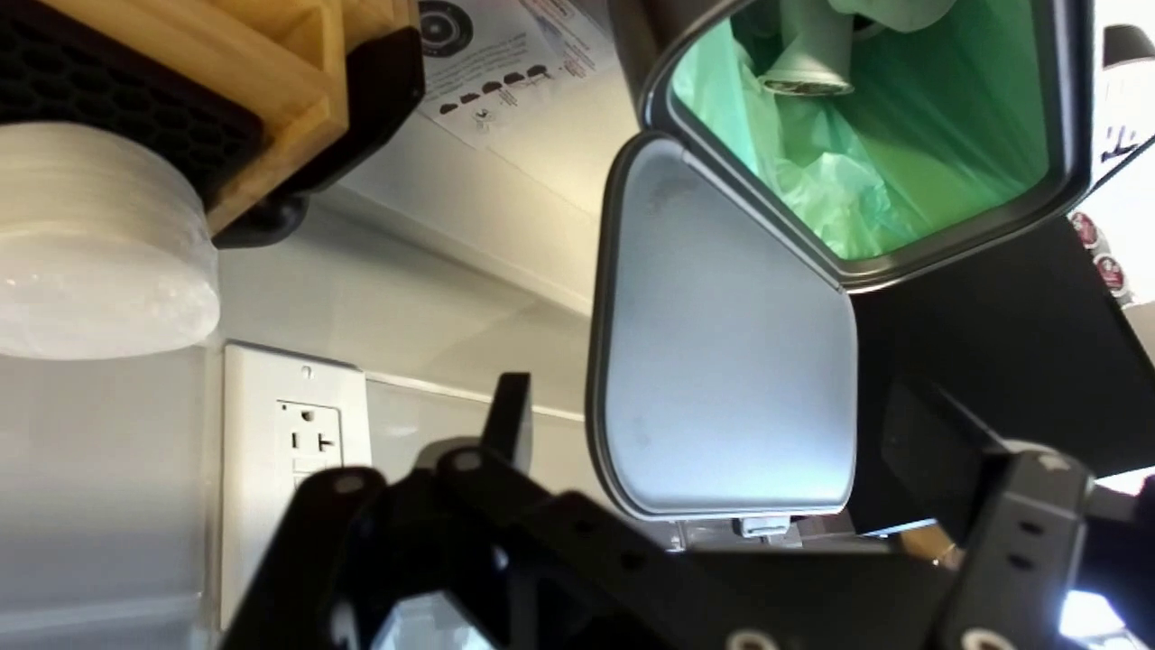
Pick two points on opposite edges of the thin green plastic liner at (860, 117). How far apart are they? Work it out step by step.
Actual size ~ 11.5 cm
Edge pixels: (856, 42), (869, 257)
Size in the image = sqrt((869 - 856)**2 + (257 - 42)**2) = 215 px
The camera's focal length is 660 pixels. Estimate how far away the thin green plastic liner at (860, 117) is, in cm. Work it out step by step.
Distance from the camera = focal length * actual size / size in the image = 660 * 11.5 / 215 = 35.3 cm
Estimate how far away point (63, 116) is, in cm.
17.8
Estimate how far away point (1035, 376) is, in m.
0.49
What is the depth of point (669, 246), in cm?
19.6
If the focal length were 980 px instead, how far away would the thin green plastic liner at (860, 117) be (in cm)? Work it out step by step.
Distance from the camera = focal length * actual size / size in the image = 980 * 11.5 / 215 = 52.4 cm
